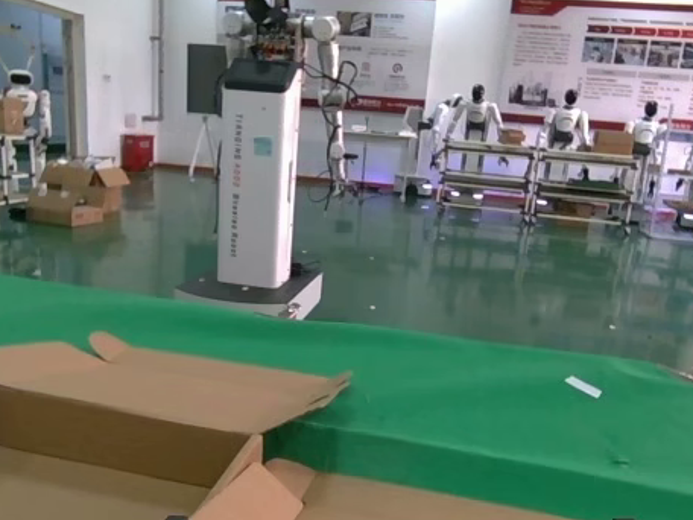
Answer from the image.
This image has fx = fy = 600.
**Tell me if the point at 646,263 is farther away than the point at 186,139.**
No

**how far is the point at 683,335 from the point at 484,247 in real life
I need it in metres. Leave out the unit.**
1.90

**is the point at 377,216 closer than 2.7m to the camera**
No

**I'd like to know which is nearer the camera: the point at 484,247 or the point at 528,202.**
point at 484,247

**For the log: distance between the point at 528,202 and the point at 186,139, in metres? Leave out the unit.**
3.97

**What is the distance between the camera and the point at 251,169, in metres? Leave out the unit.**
2.51

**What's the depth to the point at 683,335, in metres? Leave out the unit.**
3.23

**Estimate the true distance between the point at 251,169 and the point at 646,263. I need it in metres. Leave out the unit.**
3.61

